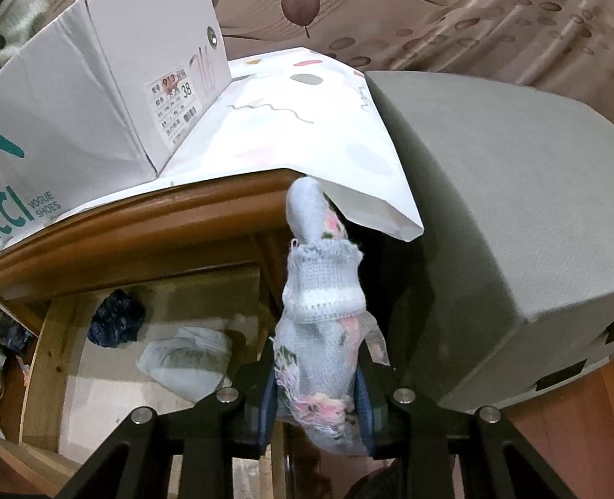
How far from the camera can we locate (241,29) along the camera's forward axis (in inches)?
14.07

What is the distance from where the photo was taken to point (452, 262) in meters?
0.156

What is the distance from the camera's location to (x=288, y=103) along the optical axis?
18.1cm

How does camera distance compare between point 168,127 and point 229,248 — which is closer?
point 168,127

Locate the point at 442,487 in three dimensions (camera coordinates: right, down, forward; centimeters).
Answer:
(2.8, 4.9, 3.9)

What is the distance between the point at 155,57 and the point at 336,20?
35.1 centimetres

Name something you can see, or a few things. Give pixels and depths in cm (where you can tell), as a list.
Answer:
- lace band [320, 315]
- shoe box [62, 104]
- open wooden drawer [53, 362]
- white printed sheet [310, 128]: 15.5 cm
- dark blue garment [116, 319]: 31.3 cm
- grey box [530, 221]: 12.0 cm

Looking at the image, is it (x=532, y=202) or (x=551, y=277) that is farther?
(x=532, y=202)

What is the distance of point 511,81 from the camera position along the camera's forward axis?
34.2 cm

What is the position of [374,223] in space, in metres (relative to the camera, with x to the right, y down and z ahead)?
(0.035, -0.014, 0.148)

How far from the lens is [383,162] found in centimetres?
16.2

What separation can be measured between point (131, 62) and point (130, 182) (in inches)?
2.66

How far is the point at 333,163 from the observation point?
0.136 meters

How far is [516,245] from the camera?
0.366 feet

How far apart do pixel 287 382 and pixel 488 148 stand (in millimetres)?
206

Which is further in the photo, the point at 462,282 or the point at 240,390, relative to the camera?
the point at 462,282

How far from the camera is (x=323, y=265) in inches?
3.55

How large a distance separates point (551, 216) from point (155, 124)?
23.1 cm
